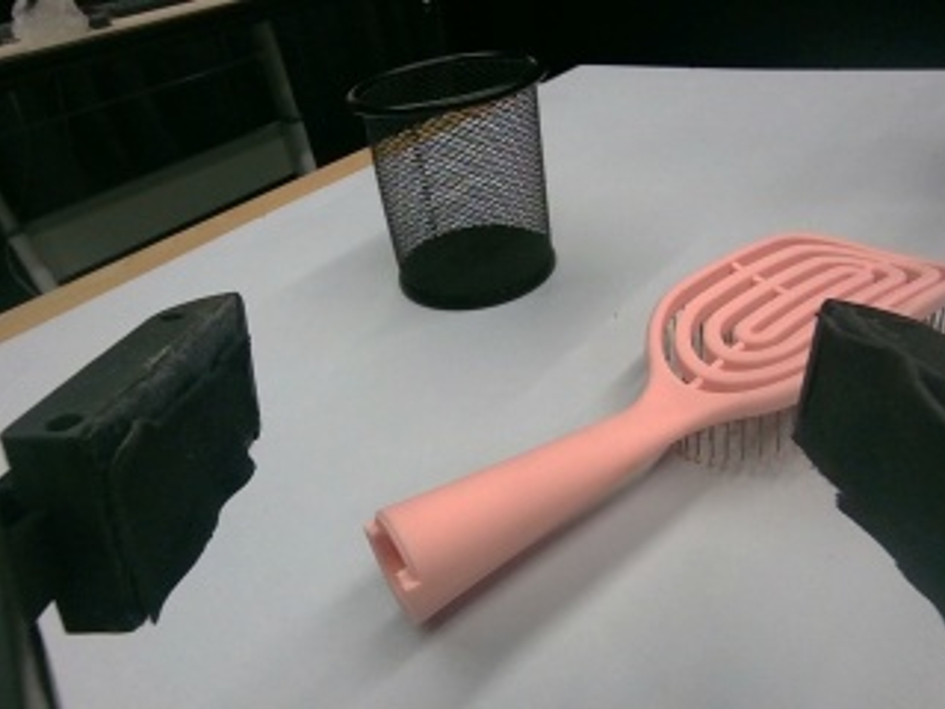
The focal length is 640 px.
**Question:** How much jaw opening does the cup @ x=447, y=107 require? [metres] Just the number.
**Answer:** 0.076

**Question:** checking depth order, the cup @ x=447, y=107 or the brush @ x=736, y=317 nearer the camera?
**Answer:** brush

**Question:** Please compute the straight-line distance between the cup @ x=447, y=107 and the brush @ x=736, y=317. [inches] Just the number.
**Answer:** 5.4

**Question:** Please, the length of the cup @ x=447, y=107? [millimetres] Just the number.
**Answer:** 125

